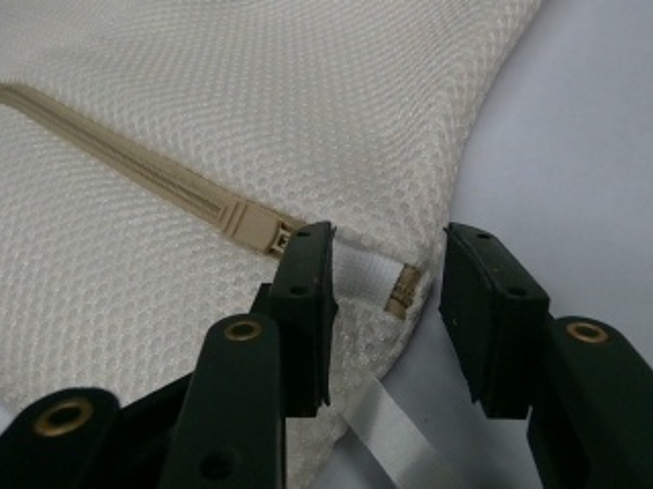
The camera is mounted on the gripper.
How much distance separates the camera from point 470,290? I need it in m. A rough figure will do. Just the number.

0.08

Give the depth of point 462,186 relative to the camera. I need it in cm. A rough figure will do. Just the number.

12

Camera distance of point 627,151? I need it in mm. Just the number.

121

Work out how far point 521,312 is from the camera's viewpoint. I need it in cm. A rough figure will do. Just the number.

7

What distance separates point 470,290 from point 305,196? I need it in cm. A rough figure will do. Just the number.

5

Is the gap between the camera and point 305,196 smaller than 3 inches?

No

